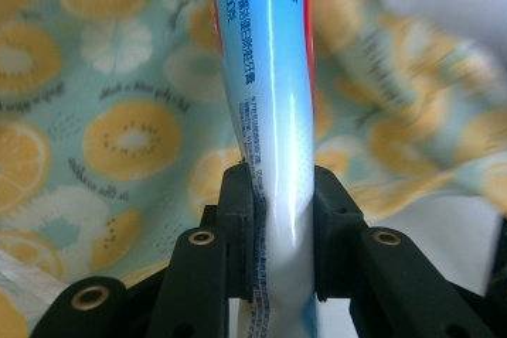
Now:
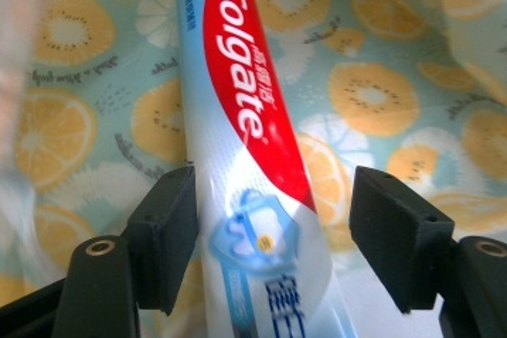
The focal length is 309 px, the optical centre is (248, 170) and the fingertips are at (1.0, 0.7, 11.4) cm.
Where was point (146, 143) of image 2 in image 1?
[98, 165]
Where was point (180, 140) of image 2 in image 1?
[129, 160]
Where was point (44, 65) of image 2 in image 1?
out of view
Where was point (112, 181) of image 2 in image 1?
[69, 202]
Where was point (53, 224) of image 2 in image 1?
[14, 245]
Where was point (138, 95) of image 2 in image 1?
[87, 120]
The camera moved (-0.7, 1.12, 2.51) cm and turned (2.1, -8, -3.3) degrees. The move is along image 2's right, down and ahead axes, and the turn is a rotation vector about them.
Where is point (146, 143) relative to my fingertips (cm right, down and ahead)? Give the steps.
Same point in image 1: (98, 165)
Lens distortion: small
Corrected for the turn = (98, 165) rotated by (-2.1, 8, 3.3) degrees = (148, 169)
Parallax in y = 169 − 143 = 26 px
Pixels from centre = 169 − 170 = -1 px
Depth = (focal length × move down − pixels from centre × move ahead) / parallax = (309 × 1.12 − (-1) × 2.51) / 26 = (346.08 − (-2.51)) / 26 = 348.59 / 26 = 13.4 cm
Right of the camera = (x − centre x) × depth / focal length = (146 − 248) × 13.4 / 309 = -4.4 cm
Down from the camera = (y − centre y) × depth / focal length = (143 − 170) × 13.4 / 309 = -1.2 cm
Offset = (right, down, depth) − fingertips = (-4.4, -1.2, 13.4) − (1.0, 0.7, 11.4) = (-5.4, -1.9, 2.0) cm
Between the fingers? no
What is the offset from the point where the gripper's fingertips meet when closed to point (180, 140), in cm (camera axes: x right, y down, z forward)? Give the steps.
Same point in image 1: (129, 160)
Lens distortion: small
Corrected for the turn = (129, 160) rotated by (-2.1, 8, 3.3) degrees = (177, 166)
Parallax in y = 166 − 140 = 26 px
Pixels from centre = 166 − 170 = -4 px
Depth = (focal length × move down − pixels from centre × move ahead) / parallax = (309 × 1.12 − (-4) × 2.51) / 26 = (346.08 − (-10.04)) / 26 = 356.12 / 26 = 13.7 cm
Right of the camera = (x − centre x) × depth / focal length = (180 − 248) × 13.7 / 309 = -3.0 cm
Down from the camera = (y − centre y) × depth / focal length = (140 − 170) × 13.7 / 309 = -1.3 cm
Offset = (right, down, depth) − fingertips = (-3.0, -1.3, 13.7) − (1.0, 0.7, 11.4) = (-4.0, -2.0, 2.3) cm
Between the fingers? no
